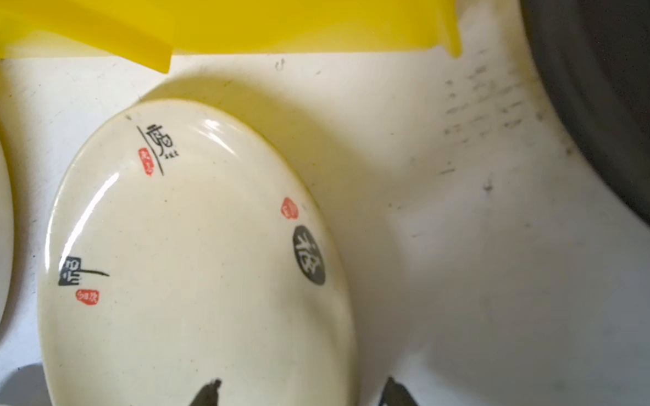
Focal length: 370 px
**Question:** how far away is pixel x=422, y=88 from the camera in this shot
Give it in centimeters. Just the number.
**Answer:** 10.6

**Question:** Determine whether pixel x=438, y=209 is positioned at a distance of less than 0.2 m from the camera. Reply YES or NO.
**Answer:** YES

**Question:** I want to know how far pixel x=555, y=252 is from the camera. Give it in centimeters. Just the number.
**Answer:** 9.5

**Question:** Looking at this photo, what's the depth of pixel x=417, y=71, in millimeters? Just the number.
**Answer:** 106

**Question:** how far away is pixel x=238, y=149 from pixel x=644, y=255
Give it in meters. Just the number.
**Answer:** 0.108

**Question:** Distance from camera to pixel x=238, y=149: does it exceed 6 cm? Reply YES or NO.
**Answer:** YES

